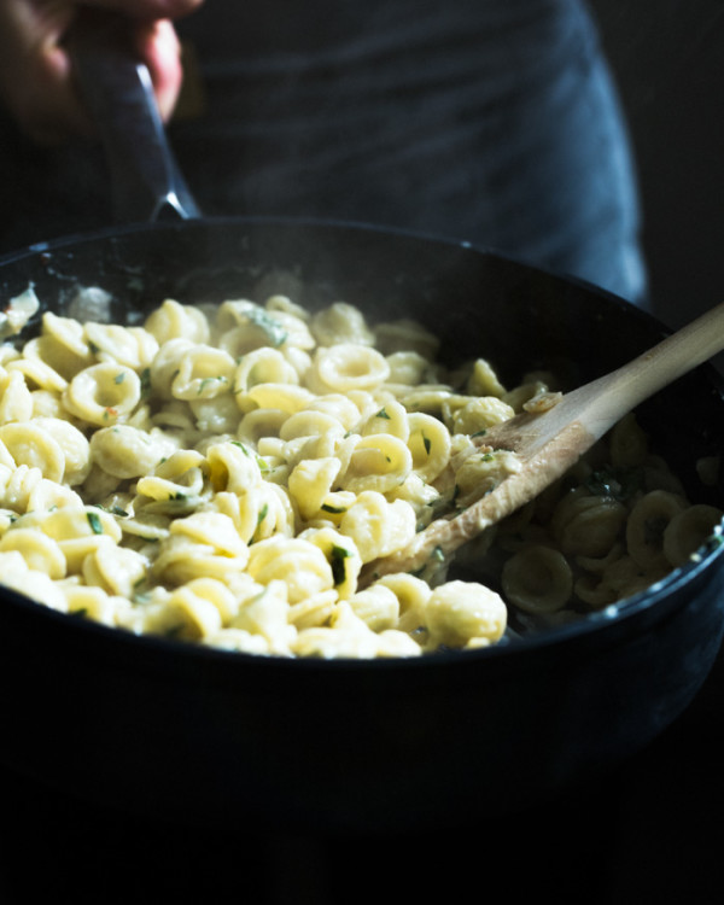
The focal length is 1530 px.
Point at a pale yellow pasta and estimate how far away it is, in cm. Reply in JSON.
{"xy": [463, 614], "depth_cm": 42.2}
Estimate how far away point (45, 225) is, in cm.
64.9
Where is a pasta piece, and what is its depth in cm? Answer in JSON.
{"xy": [537, 579], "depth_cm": 47.8}
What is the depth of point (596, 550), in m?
0.481
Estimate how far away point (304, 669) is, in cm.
35.8
